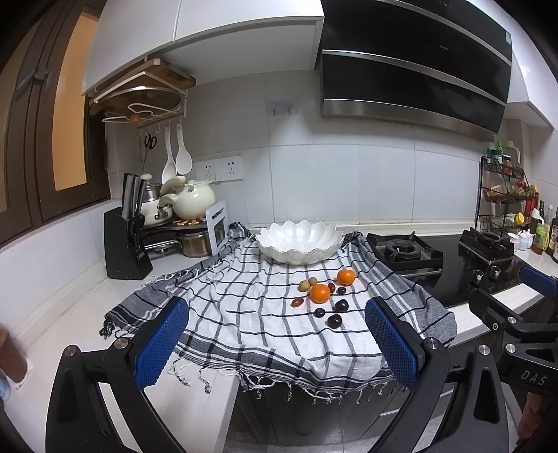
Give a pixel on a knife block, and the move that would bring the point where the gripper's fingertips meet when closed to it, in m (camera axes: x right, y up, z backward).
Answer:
[126, 244], offset (-0.445, 0.012, -0.391)

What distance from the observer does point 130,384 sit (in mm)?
46

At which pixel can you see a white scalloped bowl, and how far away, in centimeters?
(299, 240), 77.2 centimeters

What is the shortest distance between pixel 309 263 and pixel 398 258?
10.09 inches

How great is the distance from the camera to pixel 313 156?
74.0 centimetres

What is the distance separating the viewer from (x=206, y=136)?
0.738 metres

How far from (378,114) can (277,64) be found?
0.387 metres

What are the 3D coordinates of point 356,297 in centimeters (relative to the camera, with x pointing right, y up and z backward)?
(18.4, -13.9, -45.0)

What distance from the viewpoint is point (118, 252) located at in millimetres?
533

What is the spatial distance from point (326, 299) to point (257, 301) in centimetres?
15.4

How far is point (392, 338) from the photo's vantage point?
0.257ft

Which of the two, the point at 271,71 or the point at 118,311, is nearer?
the point at 118,311

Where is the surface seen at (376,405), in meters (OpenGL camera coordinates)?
(0.248, -0.416, -0.362)

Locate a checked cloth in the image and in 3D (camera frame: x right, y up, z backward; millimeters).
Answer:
(244,307), at (-69, -154, -448)

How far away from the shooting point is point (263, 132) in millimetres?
722

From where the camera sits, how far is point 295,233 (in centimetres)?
79.0

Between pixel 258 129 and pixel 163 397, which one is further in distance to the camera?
pixel 258 129

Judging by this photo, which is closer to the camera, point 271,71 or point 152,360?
point 152,360

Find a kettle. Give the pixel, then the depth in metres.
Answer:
(194, 200), 0.672 metres

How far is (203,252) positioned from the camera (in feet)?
2.353

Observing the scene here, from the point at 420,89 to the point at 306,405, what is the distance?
38.49 inches
